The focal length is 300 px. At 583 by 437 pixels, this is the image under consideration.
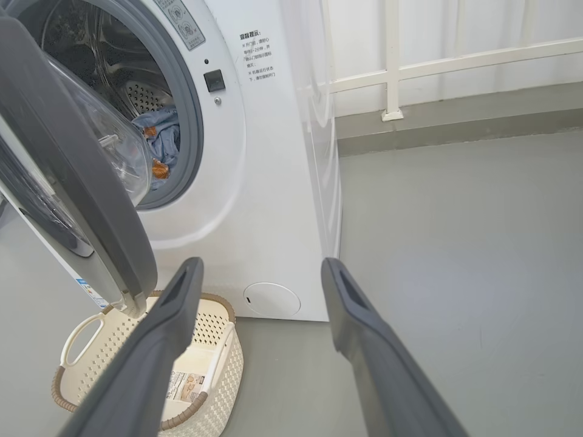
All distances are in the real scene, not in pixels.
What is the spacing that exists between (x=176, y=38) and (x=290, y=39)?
126mm

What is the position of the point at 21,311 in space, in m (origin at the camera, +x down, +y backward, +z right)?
(0.264, -0.731, -0.761)

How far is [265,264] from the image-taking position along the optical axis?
472 millimetres

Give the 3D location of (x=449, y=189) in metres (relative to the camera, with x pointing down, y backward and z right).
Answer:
(-0.074, -0.819, 0.402)

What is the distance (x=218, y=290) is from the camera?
53.5 cm

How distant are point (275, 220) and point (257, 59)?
202 mm

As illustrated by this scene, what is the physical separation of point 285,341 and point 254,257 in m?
0.182

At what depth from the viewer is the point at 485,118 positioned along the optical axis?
95.3 centimetres

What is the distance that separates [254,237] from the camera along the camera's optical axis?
44.1 centimetres

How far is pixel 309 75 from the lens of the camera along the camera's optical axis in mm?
383

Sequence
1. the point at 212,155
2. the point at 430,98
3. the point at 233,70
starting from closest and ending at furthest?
the point at 233,70 → the point at 212,155 → the point at 430,98

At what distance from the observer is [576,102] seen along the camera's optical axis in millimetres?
929

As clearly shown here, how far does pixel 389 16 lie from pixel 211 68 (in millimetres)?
802

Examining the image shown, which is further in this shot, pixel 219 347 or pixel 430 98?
pixel 430 98

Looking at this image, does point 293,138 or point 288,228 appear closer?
point 293,138

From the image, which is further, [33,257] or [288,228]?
[33,257]

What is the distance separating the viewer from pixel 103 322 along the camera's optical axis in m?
0.493

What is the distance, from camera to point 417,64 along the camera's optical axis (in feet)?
3.274

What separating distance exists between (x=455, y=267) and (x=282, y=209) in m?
0.401

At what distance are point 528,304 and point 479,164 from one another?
0.479 metres

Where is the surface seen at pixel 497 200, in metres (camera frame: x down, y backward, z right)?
(-0.041, -0.749, 0.475)

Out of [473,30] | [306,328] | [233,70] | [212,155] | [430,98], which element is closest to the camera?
[233,70]

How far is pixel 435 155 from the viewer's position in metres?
0.979
